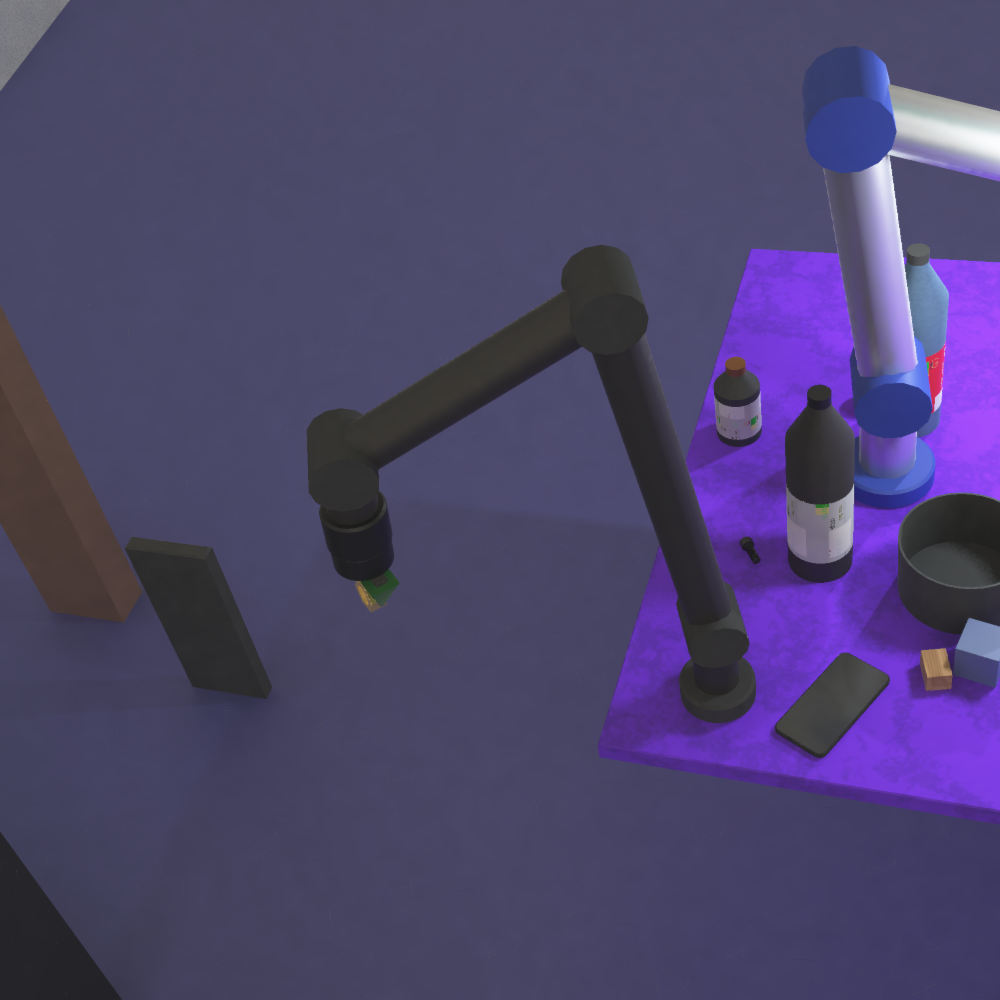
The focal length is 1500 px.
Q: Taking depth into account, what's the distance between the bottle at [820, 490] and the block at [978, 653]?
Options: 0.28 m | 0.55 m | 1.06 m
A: 0.28 m
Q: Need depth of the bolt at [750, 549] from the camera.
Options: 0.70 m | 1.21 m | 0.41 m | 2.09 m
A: 2.09 m
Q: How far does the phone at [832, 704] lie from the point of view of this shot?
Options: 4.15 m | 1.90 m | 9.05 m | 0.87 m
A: 1.90 m
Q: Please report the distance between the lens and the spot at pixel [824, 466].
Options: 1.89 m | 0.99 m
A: 1.89 m
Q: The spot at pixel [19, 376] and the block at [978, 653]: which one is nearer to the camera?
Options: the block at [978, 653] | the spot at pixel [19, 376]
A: the block at [978, 653]
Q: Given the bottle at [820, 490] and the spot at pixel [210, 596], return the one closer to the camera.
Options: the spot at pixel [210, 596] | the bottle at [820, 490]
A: the bottle at [820, 490]
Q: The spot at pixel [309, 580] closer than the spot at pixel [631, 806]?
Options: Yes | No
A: No
